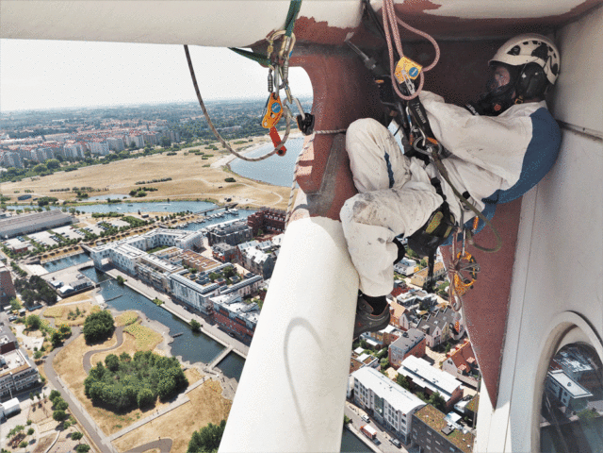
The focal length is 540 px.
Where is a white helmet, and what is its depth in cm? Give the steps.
Position in the image: (530, 54)
Edge pixels: (500, 47), (559, 59)
Size in pixels = √((559 - 500)² + (59 - 47)²) = 60 px
Physical size ≈ 24.1 cm
Distance from the camera = focal length · physical size / size in pixels = 540 · 24.1 / 60 = 216.9 cm
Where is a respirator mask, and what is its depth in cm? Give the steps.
Position in the image: (496, 92)
Edge pixels: (481, 114), (513, 66)
Size in pixels = √((513 - 481)² + (114 - 66)²) = 58 px
Physical size ≈ 25.0 cm
Distance from the camera = focal length · physical size / size in pixels = 540 · 25.0 / 58 = 232.8 cm
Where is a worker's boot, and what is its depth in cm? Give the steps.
Position in the image: (368, 315)
Edge pixels: (355, 338), (382, 295)
Size in pixels = √((382 - 355)² + (338 - 295)²) = 51 px
Physical size ≈ 20.8 cm
Distance from the camera = focal length · physical size / size in pixels = 540 · 20.8 / 51 = 220.2 cm
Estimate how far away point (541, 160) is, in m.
2.116
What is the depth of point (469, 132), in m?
2.101
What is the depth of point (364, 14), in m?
2.179
